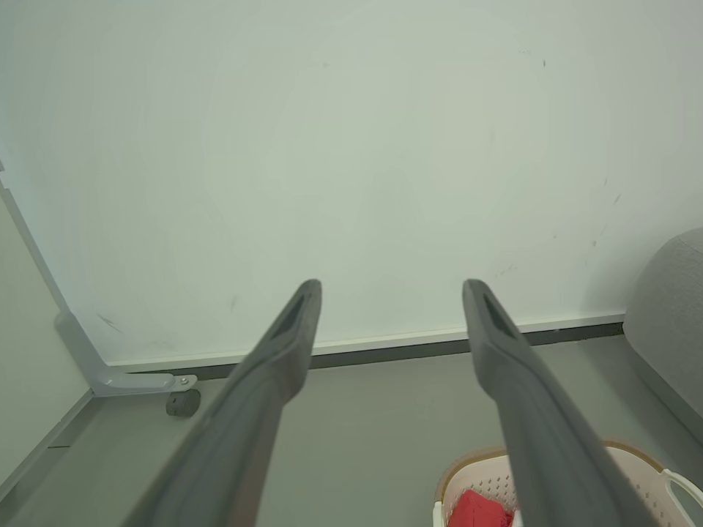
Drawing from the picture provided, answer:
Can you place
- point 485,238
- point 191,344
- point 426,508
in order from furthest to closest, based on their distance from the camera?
point 191,344, point 485,238, point 426,508

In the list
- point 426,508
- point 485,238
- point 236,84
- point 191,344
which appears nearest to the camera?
point 426,508

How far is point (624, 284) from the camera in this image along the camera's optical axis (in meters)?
0.712

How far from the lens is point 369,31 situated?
21.52 inches

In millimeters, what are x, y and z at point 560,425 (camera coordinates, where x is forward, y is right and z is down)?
(65, 42, 33)

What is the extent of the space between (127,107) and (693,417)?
1.032 m

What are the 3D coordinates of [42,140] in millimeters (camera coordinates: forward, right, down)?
(617, -507, -201)

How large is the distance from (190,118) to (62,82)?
19.6cm

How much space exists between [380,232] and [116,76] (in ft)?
1.599

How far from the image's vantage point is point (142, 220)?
2.201 feet

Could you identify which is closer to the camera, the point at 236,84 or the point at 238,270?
the point at 236,84

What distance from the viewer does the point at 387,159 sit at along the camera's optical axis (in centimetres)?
62.1

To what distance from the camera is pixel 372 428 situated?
0.646 meters

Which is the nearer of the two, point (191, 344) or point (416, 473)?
point (416, 473)

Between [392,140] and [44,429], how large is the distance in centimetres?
77.2

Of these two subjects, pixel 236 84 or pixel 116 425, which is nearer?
pixel 236 84

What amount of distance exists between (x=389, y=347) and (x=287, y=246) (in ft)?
1.008

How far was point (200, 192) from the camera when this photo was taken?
650 mm

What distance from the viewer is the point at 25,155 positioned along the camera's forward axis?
0.626 metres

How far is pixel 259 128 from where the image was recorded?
0.607 m

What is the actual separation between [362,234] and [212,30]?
392 mm

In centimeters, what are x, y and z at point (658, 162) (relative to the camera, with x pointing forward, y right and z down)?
(60.6, 58.3, -19.6)

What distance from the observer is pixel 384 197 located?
649mm
